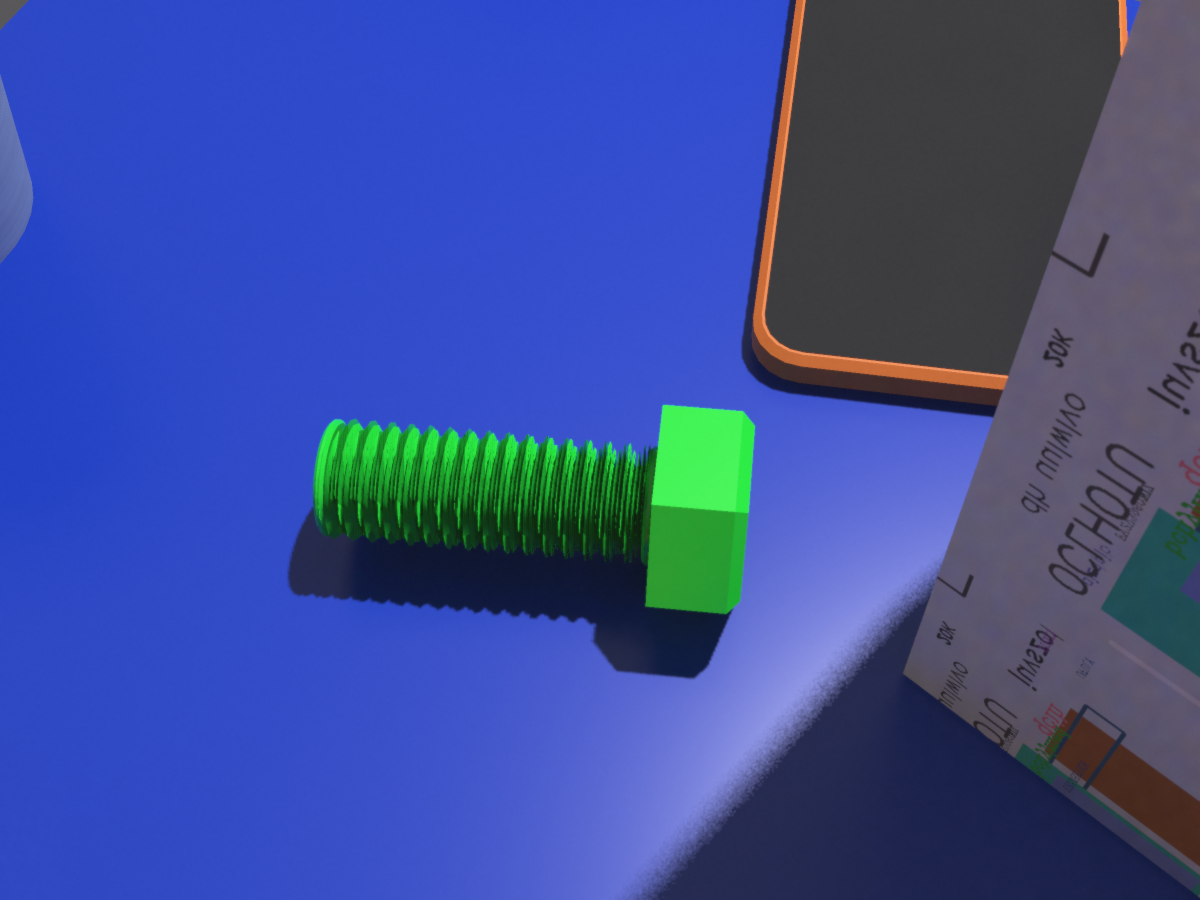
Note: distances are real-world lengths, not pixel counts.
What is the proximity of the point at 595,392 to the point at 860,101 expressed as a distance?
84 mm

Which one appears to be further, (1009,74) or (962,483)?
(1009,74)

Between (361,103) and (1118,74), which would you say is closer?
(1118,74)

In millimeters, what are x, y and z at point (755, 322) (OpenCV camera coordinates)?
(28, -23, 266)

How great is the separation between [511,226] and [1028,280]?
0.324 feet

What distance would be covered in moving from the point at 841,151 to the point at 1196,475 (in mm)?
146

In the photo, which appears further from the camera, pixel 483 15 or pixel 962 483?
pixel 483 15

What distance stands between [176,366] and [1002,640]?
0.513 ft

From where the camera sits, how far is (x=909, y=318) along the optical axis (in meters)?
0.26

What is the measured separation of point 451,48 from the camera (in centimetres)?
31.7

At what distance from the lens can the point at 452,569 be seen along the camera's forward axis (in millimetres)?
248

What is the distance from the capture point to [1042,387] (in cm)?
16.4

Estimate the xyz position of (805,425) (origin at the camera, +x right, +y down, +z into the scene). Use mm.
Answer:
(37, -4, 262)

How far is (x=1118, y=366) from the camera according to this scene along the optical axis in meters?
0.15

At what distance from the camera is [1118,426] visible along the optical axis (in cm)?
15.9

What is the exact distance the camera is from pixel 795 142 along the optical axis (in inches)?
11.35

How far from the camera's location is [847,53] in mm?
301
